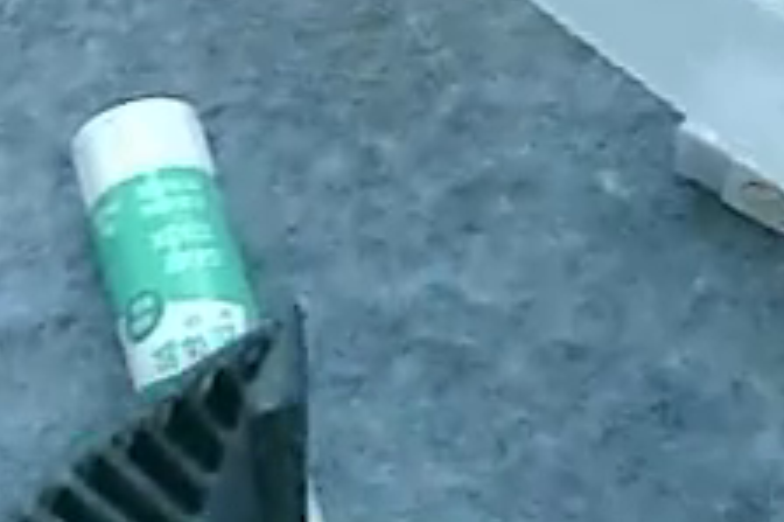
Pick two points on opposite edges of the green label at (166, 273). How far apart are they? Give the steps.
True size ≈ 1.9 cm
Endpoints: (107, 293), (236, 250)
Size in pixels = sqrt((236 - 107)^2 + (293 - 250)^2) = 136 px
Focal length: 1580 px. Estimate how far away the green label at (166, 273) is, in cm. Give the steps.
Depth = focal length * true size / size in pixels = 1580 * 1.9 / 136 = 22.1 cm
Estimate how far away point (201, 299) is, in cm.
21.7
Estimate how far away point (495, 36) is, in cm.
24.7
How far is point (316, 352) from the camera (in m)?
0.23
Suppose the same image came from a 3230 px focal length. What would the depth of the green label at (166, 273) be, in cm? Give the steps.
Depth = focal length * true size / size in pixels = 3230 * 1.9 / 136 = 45.1 cm
